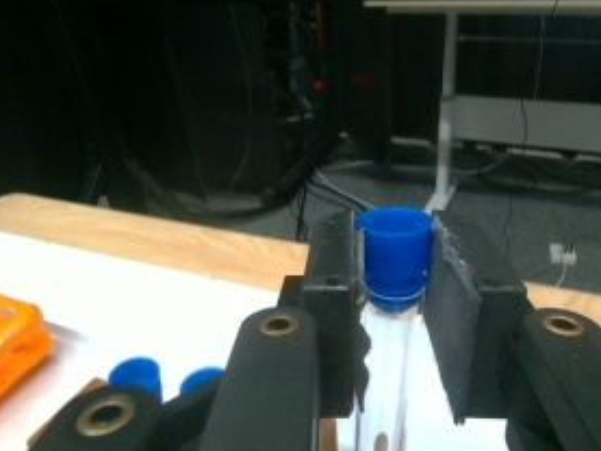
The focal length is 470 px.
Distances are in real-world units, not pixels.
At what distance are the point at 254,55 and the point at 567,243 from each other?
114.2 cm

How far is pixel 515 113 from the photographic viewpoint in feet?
4.870

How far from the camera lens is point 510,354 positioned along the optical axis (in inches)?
2.71

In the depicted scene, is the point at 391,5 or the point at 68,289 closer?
the point at 68,289

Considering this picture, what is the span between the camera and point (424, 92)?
204.0 centimetres

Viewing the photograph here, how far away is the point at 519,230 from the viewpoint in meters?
1.511

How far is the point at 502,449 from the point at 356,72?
1.720m

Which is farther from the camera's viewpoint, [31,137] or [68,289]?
[31,137]

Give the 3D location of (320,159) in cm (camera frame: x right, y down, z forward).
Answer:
(9.1, -28.9, 207.0)

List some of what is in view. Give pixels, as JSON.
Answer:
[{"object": "blue-capped tube", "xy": [391, 282]}]

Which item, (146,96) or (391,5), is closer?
(391,5)

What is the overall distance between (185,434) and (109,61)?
5.286 ft

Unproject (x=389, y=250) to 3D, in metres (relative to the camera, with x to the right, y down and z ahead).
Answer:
(0.015, 0.004, 0.077)

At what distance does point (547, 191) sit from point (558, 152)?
339 mm

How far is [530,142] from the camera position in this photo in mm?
1504

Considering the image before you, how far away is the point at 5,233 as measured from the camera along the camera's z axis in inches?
20.57

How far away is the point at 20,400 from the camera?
32.5 centimetres

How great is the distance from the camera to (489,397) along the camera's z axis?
0.071 m
